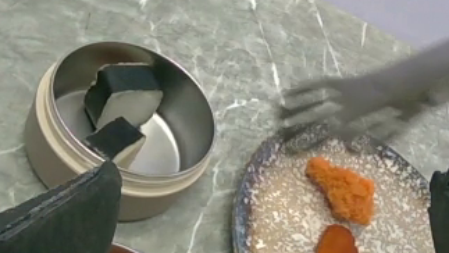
To find the orange crumbly chunk in a copy of this photo rotated 180 degrees, should you look on the right or left? -> Left.
The orange crumbly chunk would end up on which side, left or right, if the picture were turned through 360°? -> Right.
